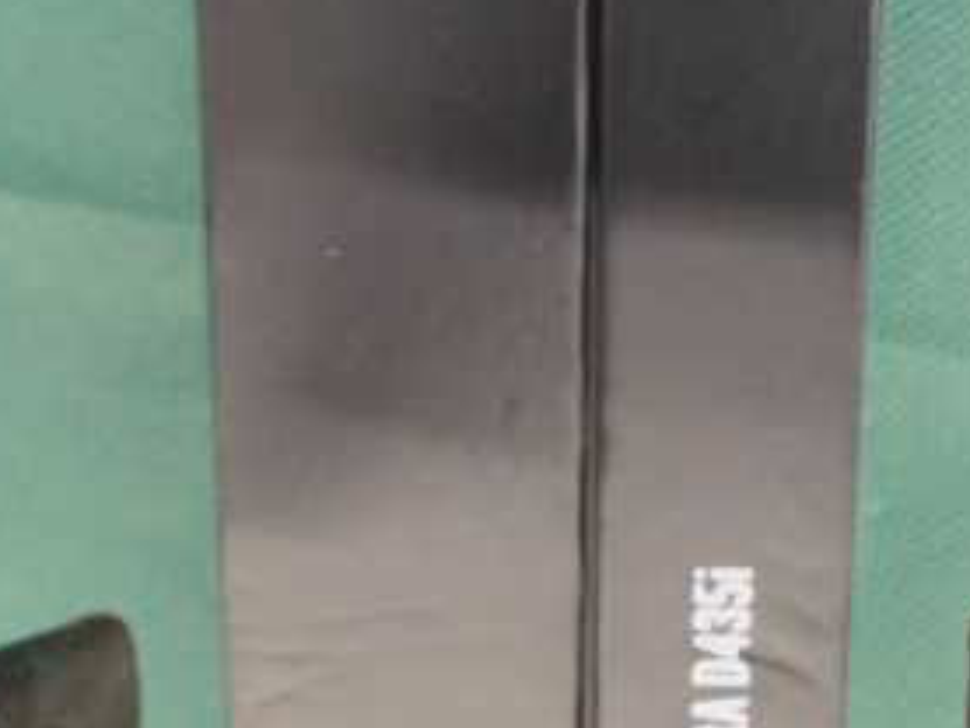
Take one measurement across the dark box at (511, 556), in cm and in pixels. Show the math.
Actual size: about 5.0 cm
Edge pixels: (222, 556), (852, 556)
Size in pixels = 852 - 222 = 630 px
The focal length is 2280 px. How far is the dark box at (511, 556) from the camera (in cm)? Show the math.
Distance = focal length * actual size / size in pixels = 2280 * 5.0 / 630 = 18.1 cm
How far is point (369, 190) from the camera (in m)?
0.172
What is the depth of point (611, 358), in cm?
17.4
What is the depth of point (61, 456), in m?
0.277
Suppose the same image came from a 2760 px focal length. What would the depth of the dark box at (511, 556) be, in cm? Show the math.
Distance = focal length * actual size / size in pixels = 2760 * 5.0 / 630 = 21.9 cm
